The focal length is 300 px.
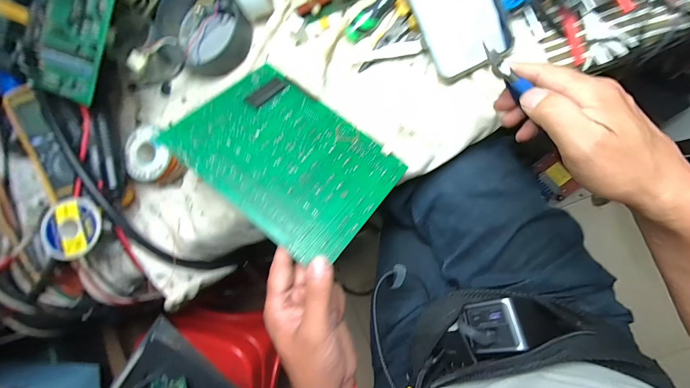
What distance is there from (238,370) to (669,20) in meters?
0.79

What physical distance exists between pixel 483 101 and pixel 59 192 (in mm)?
504

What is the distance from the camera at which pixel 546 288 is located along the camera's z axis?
35.1cm

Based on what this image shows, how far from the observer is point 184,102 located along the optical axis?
0.39 m

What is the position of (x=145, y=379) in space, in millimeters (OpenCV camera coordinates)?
(-339, 314, 503)

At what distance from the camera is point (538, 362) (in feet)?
0.87

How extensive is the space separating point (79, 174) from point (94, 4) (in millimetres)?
185

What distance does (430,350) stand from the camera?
33.4cm

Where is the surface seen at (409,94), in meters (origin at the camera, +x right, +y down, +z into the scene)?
(0.074, -0.114, 0.339)

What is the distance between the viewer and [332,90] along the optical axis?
355mm

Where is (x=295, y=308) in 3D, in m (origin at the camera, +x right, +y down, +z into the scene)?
(-0.045, 0.105, 0.272)

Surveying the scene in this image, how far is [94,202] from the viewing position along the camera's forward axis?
0.35 meters

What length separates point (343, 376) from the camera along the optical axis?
262 millimetres

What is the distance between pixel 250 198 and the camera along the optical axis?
0.947 feet

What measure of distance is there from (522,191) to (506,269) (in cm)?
10.4

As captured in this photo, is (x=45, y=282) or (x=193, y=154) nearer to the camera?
(x=193, y=154)

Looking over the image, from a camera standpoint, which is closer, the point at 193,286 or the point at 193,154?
the point at 193,154

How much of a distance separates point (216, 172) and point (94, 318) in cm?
37.5

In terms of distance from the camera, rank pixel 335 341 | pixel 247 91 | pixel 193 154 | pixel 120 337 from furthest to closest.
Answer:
pixel 120 337 → pixel 247 91 → pixel 193 154 → pixel 335 341

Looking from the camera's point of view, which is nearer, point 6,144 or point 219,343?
point 6,144

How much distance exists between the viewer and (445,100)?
1.082 feet

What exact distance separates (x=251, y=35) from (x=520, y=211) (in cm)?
40.2

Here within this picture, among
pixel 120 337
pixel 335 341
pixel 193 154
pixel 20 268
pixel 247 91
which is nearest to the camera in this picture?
pixel 335 341
